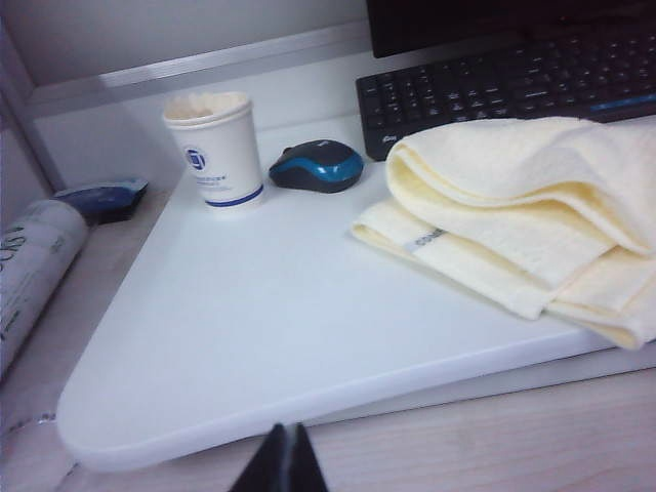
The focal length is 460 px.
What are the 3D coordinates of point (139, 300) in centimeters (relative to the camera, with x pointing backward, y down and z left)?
(-33.3, 3.8, 14.0)

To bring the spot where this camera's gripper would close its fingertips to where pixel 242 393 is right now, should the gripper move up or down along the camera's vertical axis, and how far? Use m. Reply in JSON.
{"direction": "down", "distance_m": 0.039}

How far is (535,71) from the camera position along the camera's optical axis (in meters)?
0.49

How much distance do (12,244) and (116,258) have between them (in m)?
0.09

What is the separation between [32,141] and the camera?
23.92 inches

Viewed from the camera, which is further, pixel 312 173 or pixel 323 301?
pixel 312 173

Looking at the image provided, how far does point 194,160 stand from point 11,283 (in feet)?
0.62

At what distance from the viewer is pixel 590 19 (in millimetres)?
509

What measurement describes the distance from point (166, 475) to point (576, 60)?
0.53 metres

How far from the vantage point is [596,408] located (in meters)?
0.26

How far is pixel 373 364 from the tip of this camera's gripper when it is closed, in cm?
15.6

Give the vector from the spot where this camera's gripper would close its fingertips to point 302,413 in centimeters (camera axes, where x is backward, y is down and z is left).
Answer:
(-14.3, 4.7, 0.8)

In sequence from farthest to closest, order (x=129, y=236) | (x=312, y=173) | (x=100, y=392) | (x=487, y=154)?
1. (x=129, y=236)
2. (x=312, y=173)
3. (x=487, y=154)
4. (x=100, y=392)

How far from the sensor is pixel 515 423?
0.26 m

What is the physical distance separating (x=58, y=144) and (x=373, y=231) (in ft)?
1.65

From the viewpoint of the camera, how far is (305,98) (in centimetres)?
60.4

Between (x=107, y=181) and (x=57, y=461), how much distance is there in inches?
17.46

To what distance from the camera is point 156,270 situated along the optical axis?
36.3 centimetres

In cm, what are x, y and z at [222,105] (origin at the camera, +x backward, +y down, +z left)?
(-41.0, -12.5, 10.0)

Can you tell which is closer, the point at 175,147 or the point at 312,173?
the point at 312,173

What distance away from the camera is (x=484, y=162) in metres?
0.33

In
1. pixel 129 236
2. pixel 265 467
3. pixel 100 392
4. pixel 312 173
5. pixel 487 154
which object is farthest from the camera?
pixel 129 236

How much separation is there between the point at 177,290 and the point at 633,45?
20.26 inches

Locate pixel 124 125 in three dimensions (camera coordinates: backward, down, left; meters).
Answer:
(-0.611, -0.159, 0.277)

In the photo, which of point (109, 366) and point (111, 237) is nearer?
point (109, 366)

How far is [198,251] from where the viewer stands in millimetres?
377

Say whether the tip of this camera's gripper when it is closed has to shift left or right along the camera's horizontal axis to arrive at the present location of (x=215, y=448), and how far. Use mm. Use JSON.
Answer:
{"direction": "left", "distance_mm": 62}
